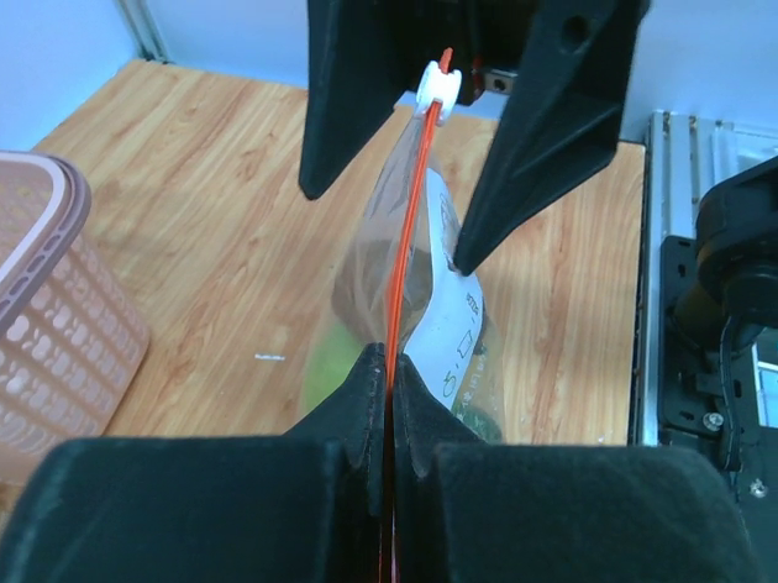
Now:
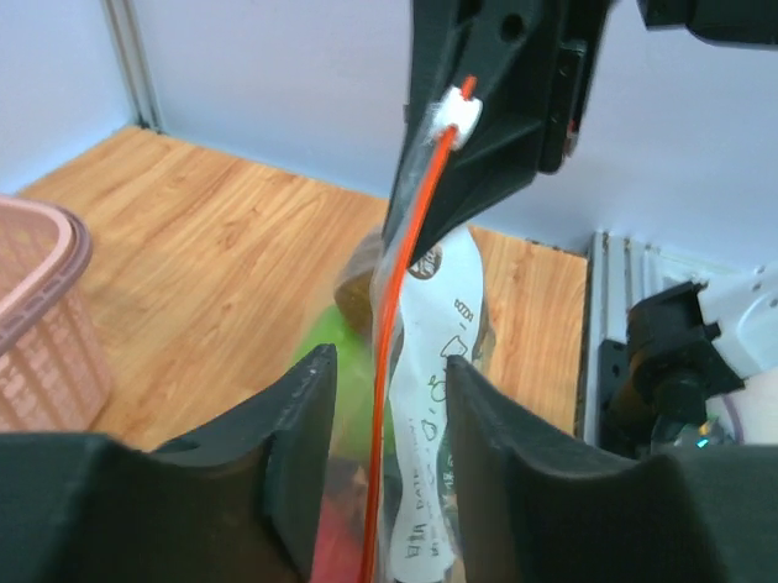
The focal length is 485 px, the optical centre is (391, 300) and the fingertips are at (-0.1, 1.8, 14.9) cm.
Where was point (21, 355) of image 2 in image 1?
[41, 315]
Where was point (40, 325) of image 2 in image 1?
[53, 284]
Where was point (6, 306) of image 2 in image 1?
[9, 270]
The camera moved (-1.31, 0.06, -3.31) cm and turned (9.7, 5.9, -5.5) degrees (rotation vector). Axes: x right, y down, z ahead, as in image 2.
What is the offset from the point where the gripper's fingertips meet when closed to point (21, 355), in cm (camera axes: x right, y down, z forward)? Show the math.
In image 1: (41, 315)
Lens distortion: small
Without the rotation = (41, 315) rotated by (-9.7, -5.9, 5.5) degrees = (-51, 363)
Parallax in x = -51 − 21 = -72 px
Pixels from centre = -51 − 391 = -442 px
Depth = (focal length × move right − pixels from centre × move ahead) / parallax = (485 × (-1.31) − (-442) × (-3.31)) / (-72) = (-635.35 − 1463.02) / (-72) = -2098.37 / (-72) = 29.1 cm
Right of the camera ≈ -22.6 cm
Down from the camera ≈ 3.3 cm
From the fingertips = (right, down, depth) − fingertips = (-22.6, 3.3, 29.1) − (-0.1, 1.8, 14.9) = (-22.5, 1.5, 14.2) cm
Would closing now pinch that exact spot? no
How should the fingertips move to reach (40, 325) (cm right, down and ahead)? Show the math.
In image 1: (53, 284)
Lens distortion: small
Without the rotation = (53, 284) rotated by (-9.7, -5.9, 5.5) degrees = (-29, 331)
Parallax in x = -29 − 40 = -69 px
Pixels from centre = -29 − 391 = -420 px
Depth = (focal length × move right − pixels from centre × move ahead) / parallax = (485 × (-1.31) − (-420) × (-3.31)) / (-69) = (-635.35 − 1390.2) / (-69) = -2025.55 / (-69) = 29.4 cm
Right of the camera ≈ -21.7 cm
Down from the camera ≈ 1.5 cm
From the fingertips = (right, down, depth) − fingertips = (-21.7, 1.5, 29.4) − (-0.1, 1.8, 14.9) = (-21.6, -0.3, 14.5) cm
Would closing now pinch that exact spot? no
